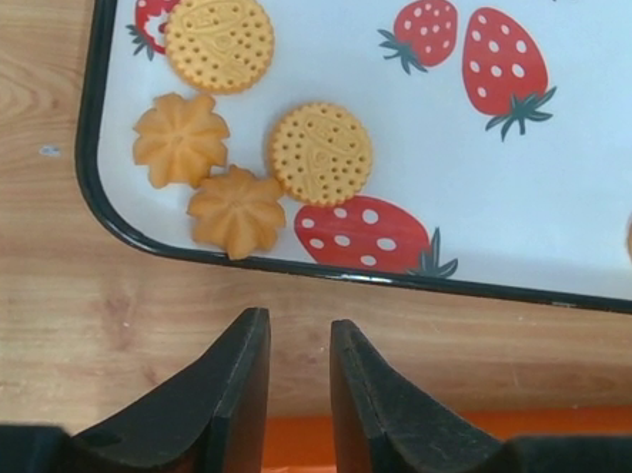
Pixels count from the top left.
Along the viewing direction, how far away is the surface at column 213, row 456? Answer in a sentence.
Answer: The surface at column 213, row 456 lies at roughly 70 mm from the camera.
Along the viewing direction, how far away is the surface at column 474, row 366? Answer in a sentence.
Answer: The surface at column 474, row 366 lies at roughly 312 mm from the camera.
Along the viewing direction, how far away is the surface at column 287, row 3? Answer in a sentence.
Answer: The surface at column 287, row 3 lies at roughly 291 mm from the camera.
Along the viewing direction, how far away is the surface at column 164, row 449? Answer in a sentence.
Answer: The surface at column 164, row 449 lies at roughly 69 mm from the camera.
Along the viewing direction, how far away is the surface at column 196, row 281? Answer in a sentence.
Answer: The surface at column 196, row 281 lies at roughly 283 mm from the camera.
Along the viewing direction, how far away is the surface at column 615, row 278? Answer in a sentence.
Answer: The surface at column 615, row 278 lies at roughly 324 mm from the camera.
